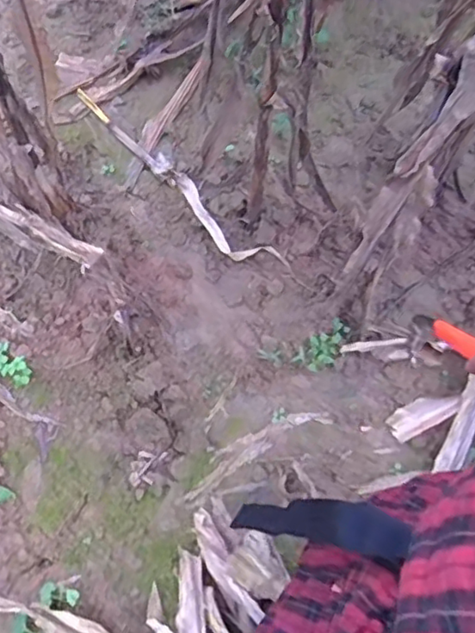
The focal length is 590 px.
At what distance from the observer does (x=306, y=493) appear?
1.228 metres

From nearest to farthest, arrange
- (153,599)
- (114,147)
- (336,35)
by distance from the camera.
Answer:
(153,599) → (114,147) → (336,35)

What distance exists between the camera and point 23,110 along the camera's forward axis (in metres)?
0.959

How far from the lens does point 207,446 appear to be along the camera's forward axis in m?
1.275

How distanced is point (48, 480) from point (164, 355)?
322 mm

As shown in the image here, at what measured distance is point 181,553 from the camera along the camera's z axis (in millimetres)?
1206

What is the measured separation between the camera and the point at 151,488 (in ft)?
4.027

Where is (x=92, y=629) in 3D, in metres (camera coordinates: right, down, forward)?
(-0.247, 0.503, 1.098)

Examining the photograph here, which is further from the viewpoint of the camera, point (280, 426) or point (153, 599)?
point (280, 426)

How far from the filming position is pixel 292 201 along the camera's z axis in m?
1.404

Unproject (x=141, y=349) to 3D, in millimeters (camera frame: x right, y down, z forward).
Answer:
(-202, 59, 1260)

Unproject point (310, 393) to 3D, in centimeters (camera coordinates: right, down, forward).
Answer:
(15.0, 15.0, 134.3)

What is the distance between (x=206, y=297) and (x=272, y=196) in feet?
0.958

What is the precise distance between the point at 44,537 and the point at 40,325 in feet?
1.298

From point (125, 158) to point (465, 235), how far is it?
2.852 ft

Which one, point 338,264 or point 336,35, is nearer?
point 338,264

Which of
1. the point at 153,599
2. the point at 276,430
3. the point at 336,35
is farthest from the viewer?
the point at 336,35

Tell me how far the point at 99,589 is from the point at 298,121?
91.1 cm

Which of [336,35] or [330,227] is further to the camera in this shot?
[336,35]

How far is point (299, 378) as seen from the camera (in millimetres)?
1345

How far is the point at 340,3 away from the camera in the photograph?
172.4 centimetres

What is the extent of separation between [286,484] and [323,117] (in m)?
0.931

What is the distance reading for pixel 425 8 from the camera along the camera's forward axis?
1.804 m
